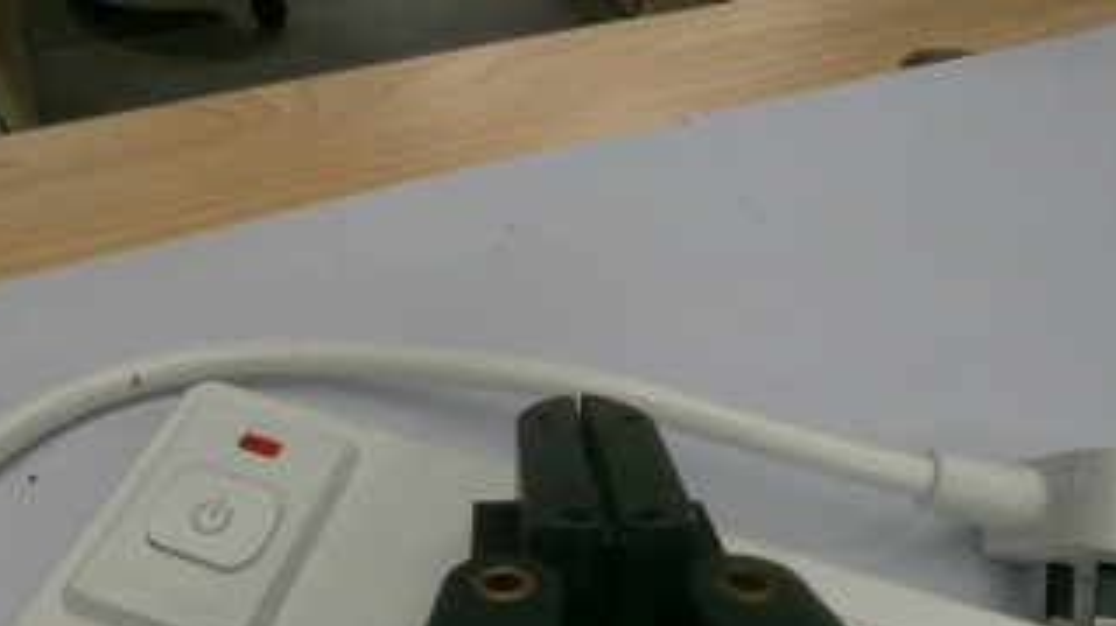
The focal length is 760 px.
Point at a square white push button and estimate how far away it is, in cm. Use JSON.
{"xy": [215, 515], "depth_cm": 11.0}
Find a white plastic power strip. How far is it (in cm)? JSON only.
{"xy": [169, 620], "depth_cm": 10.1}
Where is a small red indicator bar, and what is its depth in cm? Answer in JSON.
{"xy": [267, 445], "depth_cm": 11.9}
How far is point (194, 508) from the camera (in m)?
0.11
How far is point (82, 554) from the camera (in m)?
0.11
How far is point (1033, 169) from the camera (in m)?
0.22
